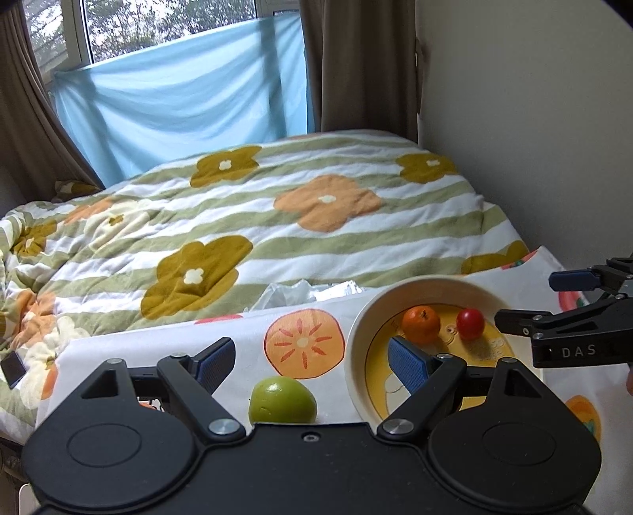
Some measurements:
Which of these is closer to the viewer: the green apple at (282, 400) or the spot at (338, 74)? the green apple at (282, 400)
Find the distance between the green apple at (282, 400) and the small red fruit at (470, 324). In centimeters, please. 19.4 centimetres
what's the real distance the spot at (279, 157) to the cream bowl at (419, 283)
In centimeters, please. 86.2 centimetres
